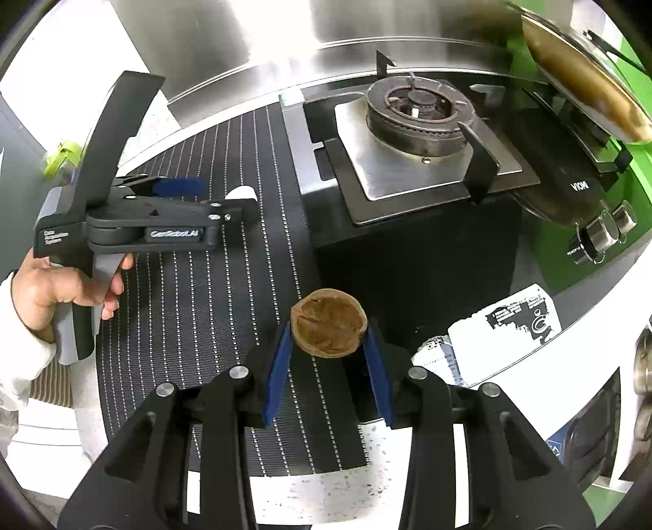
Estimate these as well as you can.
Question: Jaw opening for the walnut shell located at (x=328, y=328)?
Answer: 3.7 centimeters

